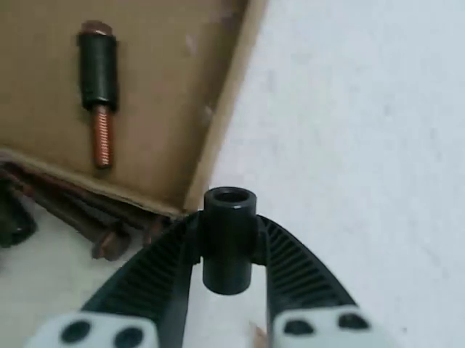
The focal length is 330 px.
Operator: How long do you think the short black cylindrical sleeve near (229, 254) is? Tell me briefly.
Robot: Probably 4.0 cm.
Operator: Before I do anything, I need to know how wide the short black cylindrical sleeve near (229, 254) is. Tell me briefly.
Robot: Just about 2.2 cm.
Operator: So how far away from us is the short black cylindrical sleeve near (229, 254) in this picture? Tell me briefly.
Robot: Estimated at 11.8 cm.
